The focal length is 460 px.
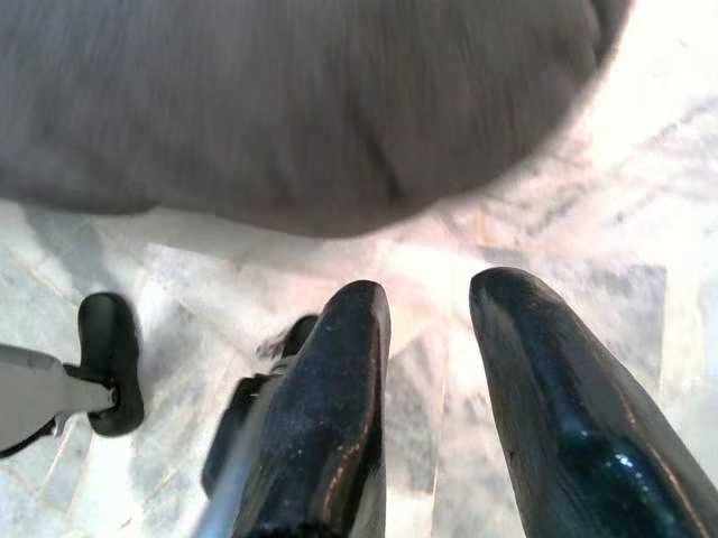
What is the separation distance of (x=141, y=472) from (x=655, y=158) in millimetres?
855

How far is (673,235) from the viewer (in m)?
0.649

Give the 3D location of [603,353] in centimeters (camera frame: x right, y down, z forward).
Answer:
(3.6, 1.3, 6.6)

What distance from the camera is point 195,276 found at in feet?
2.057

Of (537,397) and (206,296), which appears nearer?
(537,397)

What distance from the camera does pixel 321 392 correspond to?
0.061m

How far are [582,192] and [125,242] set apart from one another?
0.653m

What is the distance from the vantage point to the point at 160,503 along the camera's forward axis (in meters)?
0.616

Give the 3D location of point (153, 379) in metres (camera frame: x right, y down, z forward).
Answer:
(-0.284, 0.161, 0.622)

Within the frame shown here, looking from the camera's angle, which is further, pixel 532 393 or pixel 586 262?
pixel 586 262

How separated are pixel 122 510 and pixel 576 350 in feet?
2.396

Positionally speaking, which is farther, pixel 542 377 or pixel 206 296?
pixel 206 296

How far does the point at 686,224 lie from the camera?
0.650m

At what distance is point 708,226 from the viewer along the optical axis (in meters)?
0.651

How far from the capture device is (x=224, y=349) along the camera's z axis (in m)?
0.627

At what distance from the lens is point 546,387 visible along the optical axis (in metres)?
0.062

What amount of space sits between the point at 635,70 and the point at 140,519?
94.7cm

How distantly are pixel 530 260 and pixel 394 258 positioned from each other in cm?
19.6

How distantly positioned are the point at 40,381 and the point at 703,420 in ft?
2.753

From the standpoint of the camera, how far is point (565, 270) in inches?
25.34

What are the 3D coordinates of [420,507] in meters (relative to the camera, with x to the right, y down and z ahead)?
(0.088, 0.344, 0.629)
